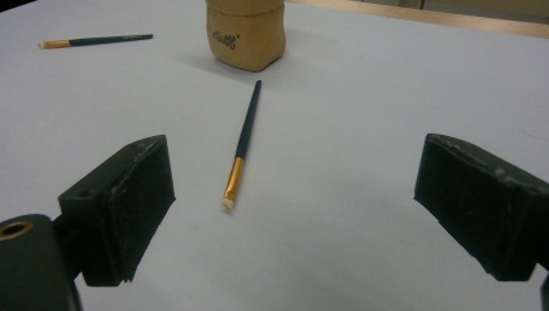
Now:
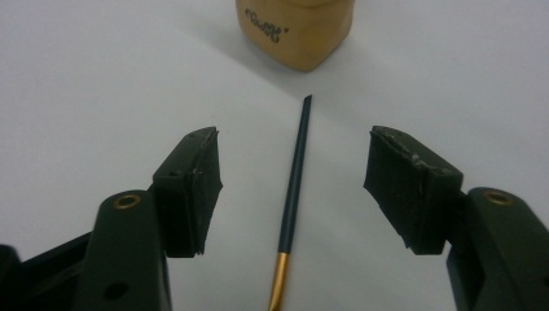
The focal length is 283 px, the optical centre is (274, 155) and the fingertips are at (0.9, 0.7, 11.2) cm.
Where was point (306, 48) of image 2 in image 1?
[253, 48]
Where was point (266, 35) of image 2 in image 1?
[226, 46]
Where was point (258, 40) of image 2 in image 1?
[222, 53]
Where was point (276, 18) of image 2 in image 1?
[231, 30]
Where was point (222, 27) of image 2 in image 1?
[199, 56]
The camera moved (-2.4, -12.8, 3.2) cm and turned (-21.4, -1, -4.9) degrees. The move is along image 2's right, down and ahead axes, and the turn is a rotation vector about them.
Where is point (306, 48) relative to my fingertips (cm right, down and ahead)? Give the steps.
Match in image 1: (253, 48)
Lens distortion: small
Without the rotation = (253, 48) rotated by (21.4, 1, 4.9) degrees = (270, -102)
Parallax in y = -102 - 48 = -150 px
Pixels from centre = -102 - 155 = -257 px
Depth = (focal length · move down - pixels from centre · move ahead) / parallax = (283 · (-12.8) - (-257) · 3.2) / (-150) = (-3622.4 - (-822.4)) / (-150) = -2800 / (-150) = 18.7 cm
Right of the camera = (x - centre x) · depth / focal length = (306 - 274) · 18.7 / 283 = 2.1 cm
Down from the camera = (y - centre y) · depth / focal length = (48 - 155) · 18.7 / 283 = -7.1 cm
From the fingertips = (right, down, depth) - fingertips = (2.1, -7.1, 18.7) - (0.9, 0.7, 11.2) = (1.2, -7.8, 7.5) cm
Would closing now pinch that exact spot? no
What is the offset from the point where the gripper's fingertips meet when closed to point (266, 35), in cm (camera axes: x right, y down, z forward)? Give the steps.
Match in image 1: (226, 46)
Lens distortion: small
Without the rotation = (226, 46) rotated by (21.4, 1, 4.9) degrees = (236, -108)
Parallax in y = -108 - 35 = -143 px
Pixels from centre = -108 - 155 = -263 px
Depth = (focal length · move down - pixels from centre · move ahead) / parallax = (283 · (-12.8) - (-263) · 3.2) / (-143) = (-3622.4 - (-841.6)) / (-143) = -2780.8 / (-143) = 19.4 cm
Right of the camera = (x - centre x) · depth / focal length = (266 - 274) · 19.4 / 283 = -0.5 cm
Down from the camera = (y - centre y) · depth / focal length = (35 - 155) · 19.4 / 283 = -8.2 cm
From the fingertips = (right, down, depth) - fingertips = (-0.5, -8.2, 19.4) - (0.9, 0.7, 11.2) = (-1.4, -8.9, 8.2) cm
Would closing now pinch that exact spot? no
